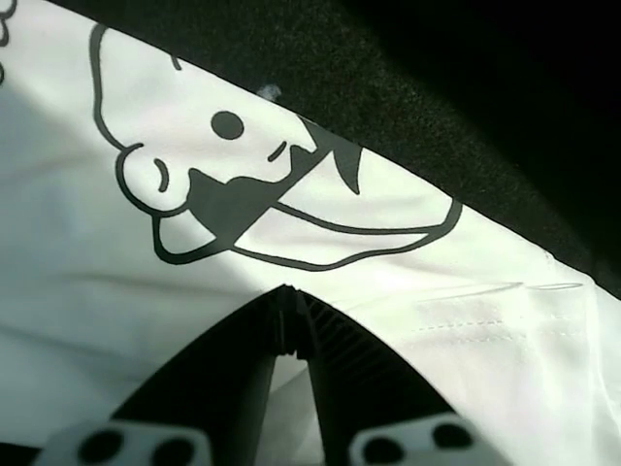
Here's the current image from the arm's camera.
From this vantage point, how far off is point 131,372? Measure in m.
0.149 metres, roughly.
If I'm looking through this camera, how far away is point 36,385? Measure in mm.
I'd say 146 millimetres.
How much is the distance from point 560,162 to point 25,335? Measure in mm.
Roughly 201 millimetres.
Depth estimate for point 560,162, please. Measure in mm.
Roughly 171 millimetres from the viewpoint.
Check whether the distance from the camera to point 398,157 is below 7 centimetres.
no
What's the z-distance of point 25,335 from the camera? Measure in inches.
Somewhere near 5.7 inches.
